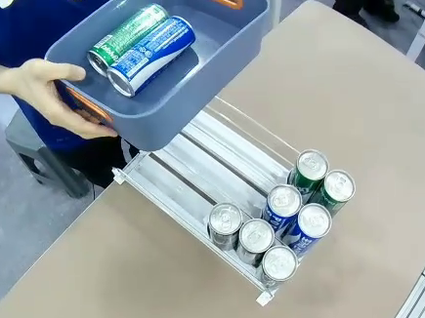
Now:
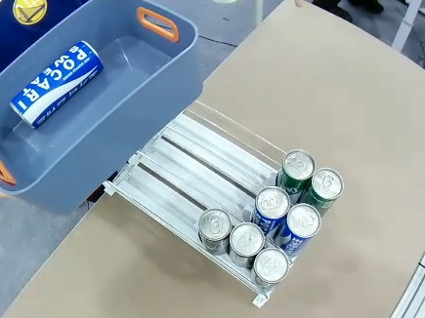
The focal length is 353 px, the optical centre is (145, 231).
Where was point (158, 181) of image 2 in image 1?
[169, 173]
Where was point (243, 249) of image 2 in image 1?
[252, 245]
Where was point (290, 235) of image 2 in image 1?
[300, 234]
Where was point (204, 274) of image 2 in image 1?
[210, 269]
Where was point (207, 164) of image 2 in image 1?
[219, 159]
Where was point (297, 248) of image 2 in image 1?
[305, 248]
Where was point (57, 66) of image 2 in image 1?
moved
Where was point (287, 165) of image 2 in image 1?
[301, 164]
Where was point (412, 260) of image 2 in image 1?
[416, 269]
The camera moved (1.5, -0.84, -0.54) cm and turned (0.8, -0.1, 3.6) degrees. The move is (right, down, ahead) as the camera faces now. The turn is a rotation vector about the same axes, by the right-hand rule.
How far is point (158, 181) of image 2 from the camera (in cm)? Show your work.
Match in image 1: (169, 173)
Lens distortion: small
With the camera's turn undone = (169, 173) rotated by (-0.8, 0.1, -3.6) degrees = (166, 177)
Disparity in x = 166 - 158 = 8 px, too small to triangulate
Depth ~ 68.7 cm
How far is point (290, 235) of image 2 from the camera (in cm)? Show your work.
Match in image 1: (300, 234)
Lens distortion: too large to triangulate
Depth ~ 49.2 cm
